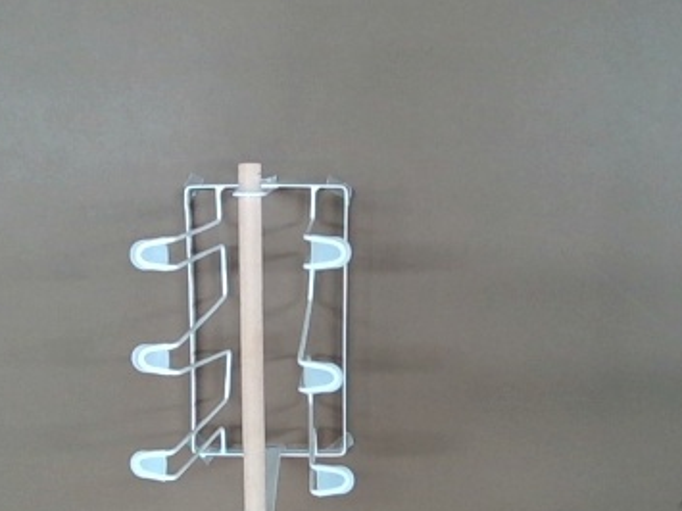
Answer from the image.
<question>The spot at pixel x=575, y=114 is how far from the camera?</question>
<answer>It's about 61.6 centimetres away.</answer>
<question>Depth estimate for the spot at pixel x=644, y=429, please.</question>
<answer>The camera is 64.3 centimetres from the spot at pixel x=644, y=429.</answer>
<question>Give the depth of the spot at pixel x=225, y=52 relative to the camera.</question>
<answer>Roughly 60.2 centimetres from the viewpoint.</answer>
